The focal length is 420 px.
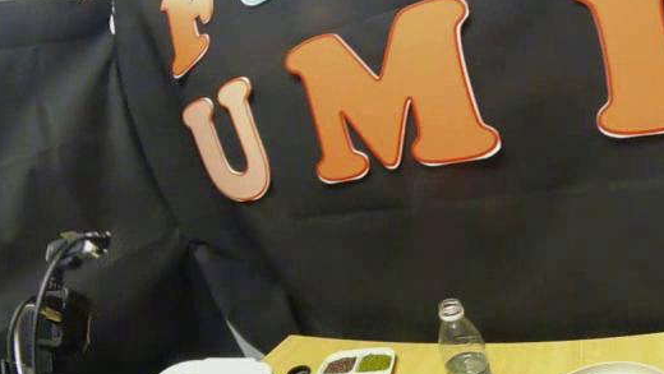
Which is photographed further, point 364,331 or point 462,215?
point 364,331

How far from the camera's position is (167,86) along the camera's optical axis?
929 mm

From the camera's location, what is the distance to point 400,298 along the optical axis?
80.4 cm

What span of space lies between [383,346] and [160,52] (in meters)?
0.95

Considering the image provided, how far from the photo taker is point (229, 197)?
0.96 metres

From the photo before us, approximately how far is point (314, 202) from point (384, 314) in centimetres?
31.2

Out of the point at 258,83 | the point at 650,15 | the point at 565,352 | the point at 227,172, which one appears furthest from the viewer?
the point at 227,172

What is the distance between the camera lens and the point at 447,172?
0.66 m

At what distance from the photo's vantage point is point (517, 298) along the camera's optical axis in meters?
0.65

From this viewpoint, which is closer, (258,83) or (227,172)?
(258,83)

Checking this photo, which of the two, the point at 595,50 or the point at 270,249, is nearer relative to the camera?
the point at 595,50

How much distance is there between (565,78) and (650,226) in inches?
11.79

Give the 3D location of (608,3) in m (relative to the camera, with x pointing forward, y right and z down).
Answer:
(0.439, 0.371, -0.324)

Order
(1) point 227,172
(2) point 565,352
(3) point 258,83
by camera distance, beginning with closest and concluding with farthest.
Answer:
(2) point 565,352, (3) point 258,83, (1) point 227,172

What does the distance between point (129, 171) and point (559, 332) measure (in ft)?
3.80

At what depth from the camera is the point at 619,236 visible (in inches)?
20.33

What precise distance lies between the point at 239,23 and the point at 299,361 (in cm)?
83.5

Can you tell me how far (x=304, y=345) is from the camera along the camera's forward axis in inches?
36.29

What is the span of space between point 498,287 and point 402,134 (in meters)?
0.36

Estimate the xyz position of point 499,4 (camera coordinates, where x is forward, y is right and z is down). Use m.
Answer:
(0.534, 0.233, -0.328)

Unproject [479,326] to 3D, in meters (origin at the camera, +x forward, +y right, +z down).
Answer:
(0.713, 0.275, 0.310)

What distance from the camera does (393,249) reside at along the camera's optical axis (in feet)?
2.54

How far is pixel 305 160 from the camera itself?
81.7cm
